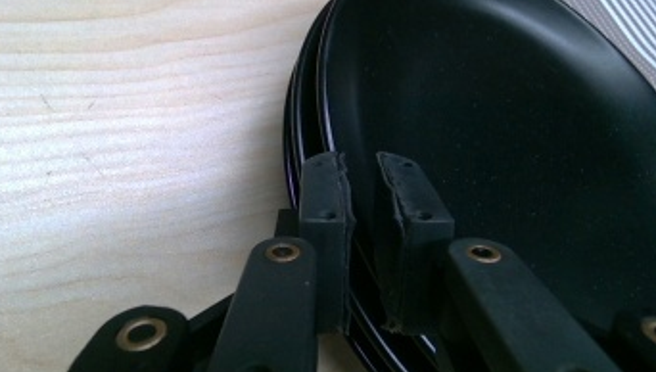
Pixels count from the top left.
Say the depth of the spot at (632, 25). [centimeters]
39 cm
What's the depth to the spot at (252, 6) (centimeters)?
19 cm
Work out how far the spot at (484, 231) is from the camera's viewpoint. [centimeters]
17 cm
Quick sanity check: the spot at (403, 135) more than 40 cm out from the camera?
no
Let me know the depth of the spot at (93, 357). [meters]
0.05 m
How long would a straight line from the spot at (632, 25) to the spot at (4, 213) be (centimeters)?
50 cm
